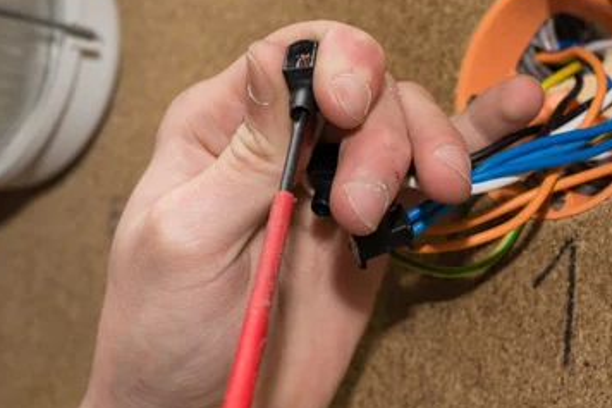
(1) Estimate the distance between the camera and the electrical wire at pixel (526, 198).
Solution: 0.444 m
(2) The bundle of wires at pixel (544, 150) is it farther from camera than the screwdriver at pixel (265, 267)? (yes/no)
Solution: yes
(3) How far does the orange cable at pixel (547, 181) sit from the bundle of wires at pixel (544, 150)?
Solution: 0.013 m
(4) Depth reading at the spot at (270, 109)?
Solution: 0.396 m
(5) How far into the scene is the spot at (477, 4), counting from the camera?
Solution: 0.500 m
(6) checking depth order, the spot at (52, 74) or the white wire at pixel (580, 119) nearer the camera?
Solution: the white wire at pixel (580, 119)
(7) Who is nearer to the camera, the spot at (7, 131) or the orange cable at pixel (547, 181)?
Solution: the orange cable at pixel (547, 181)
